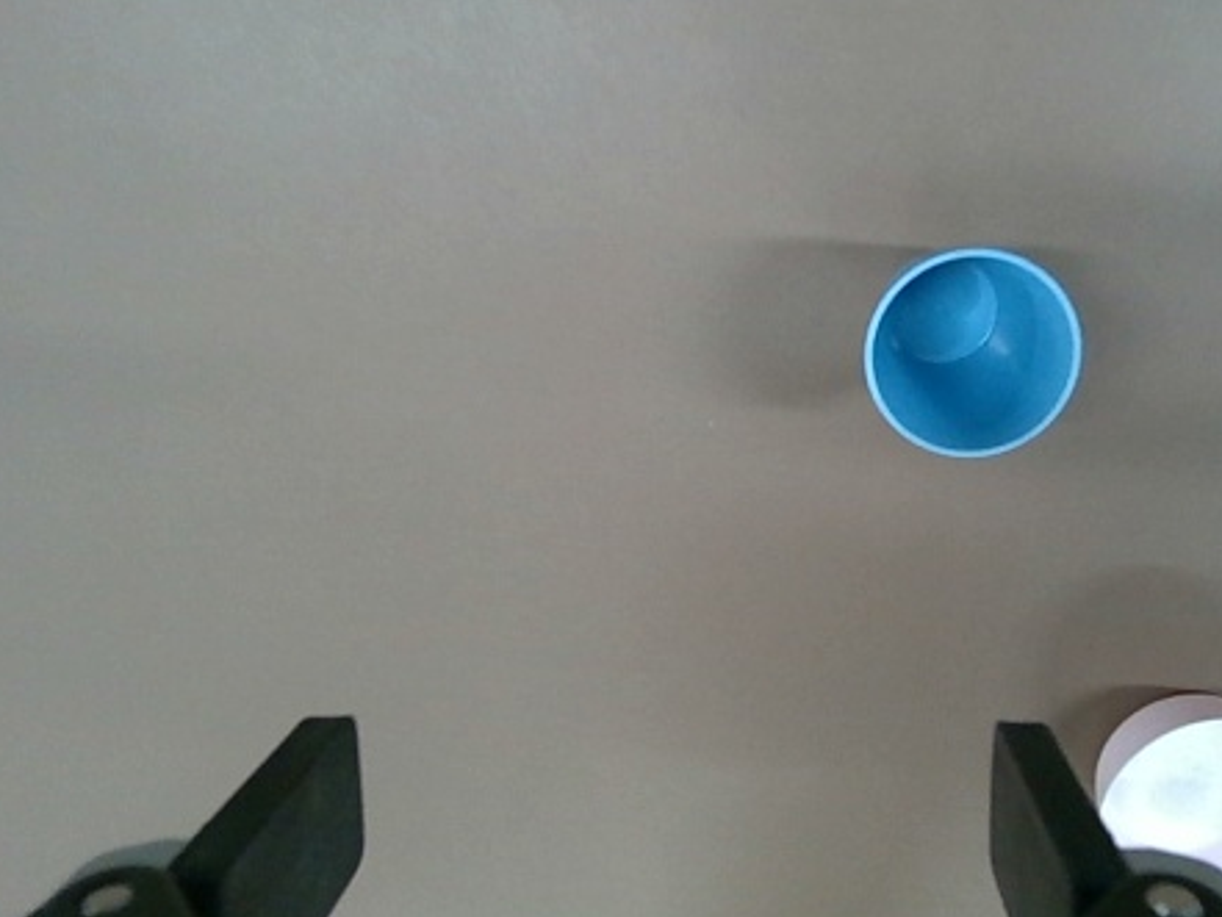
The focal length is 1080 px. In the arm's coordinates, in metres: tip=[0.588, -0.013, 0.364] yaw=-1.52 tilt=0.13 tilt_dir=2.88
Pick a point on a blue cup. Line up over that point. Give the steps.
Blue cup: at (971, 347)
Where the gripper would land: (752, 346)
Error right in the image ~ 0.106 m
Error up in the image ~ 0.000 m
Image right, in the arm's axes = (cos(yaw), sin(yaw)) = (cos(-1.52), sin(-1.52)) = (0.051, -0.999)
Image up, in the arm's axes = (-sin(yaw), cos(yaw)) = (0.999, 0.051)
Move = error right * image right + error up * image up = 0.106 * (0.051, -0.999) + 0.000 * (0.999, 0.051) = (0.005, -0.106) m
Target = tip + move = (0.588, -0.013) + (0.005, -0.106) = (0.593, -0.119) m
Distance to move = sqrt(0.005**2 + (-0.106)**2) = 0.106 m
Lined up already (within 0.02 m)? 0.106 >= 0.02, so no
